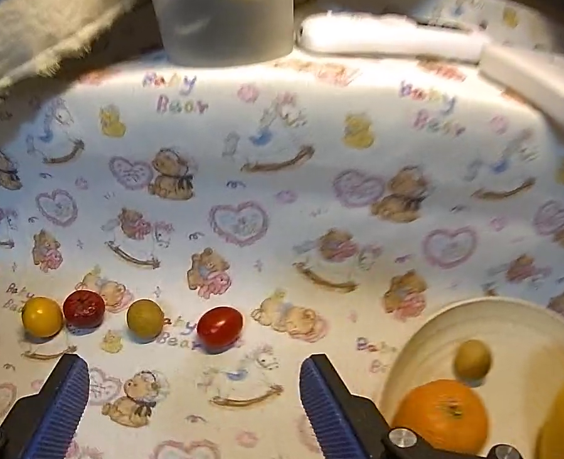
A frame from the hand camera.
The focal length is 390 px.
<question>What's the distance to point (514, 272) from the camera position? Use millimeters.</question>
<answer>Approximately 228 millimeters.</answer>
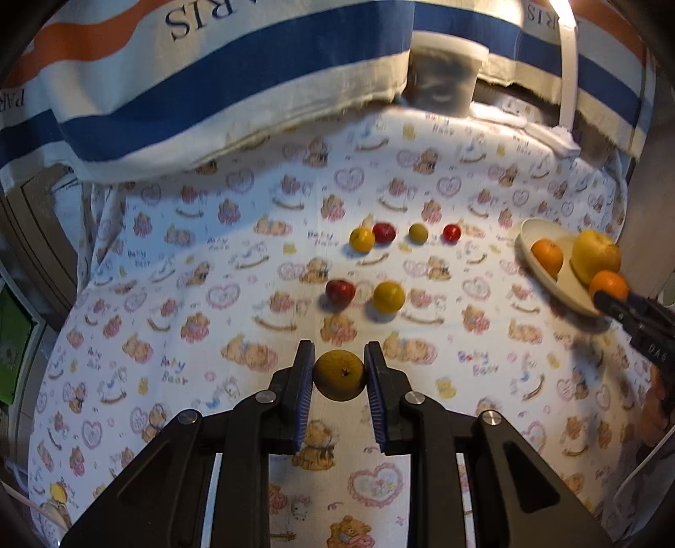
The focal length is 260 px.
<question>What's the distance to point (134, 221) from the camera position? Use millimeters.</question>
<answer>Approximately 268 millimeters.</answer>
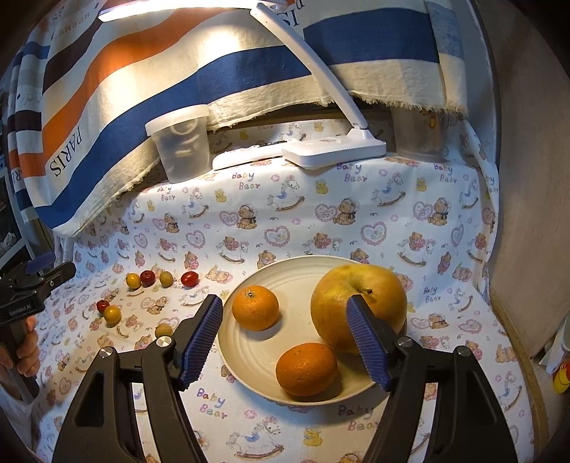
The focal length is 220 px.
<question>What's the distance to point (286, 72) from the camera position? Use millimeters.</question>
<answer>Approximately 272 millimeters.</answer>
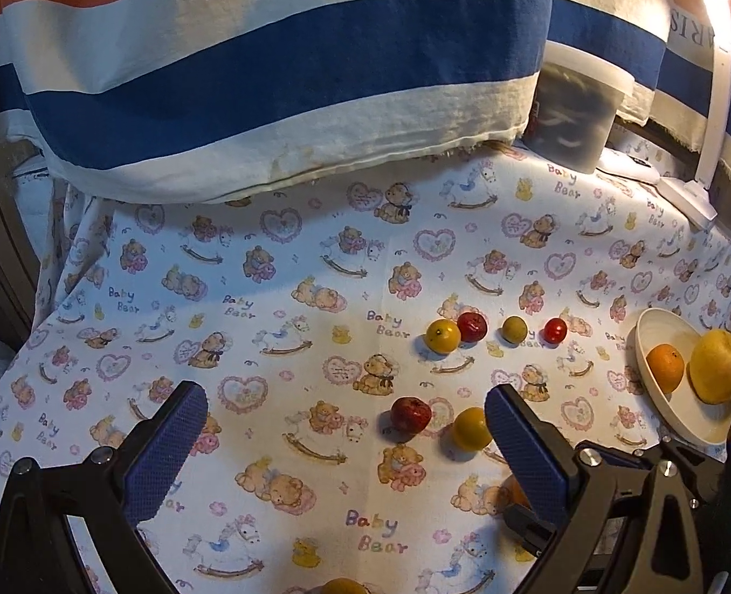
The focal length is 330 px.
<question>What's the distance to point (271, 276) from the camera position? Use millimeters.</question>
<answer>Approximately 291 millimeters.</answer>
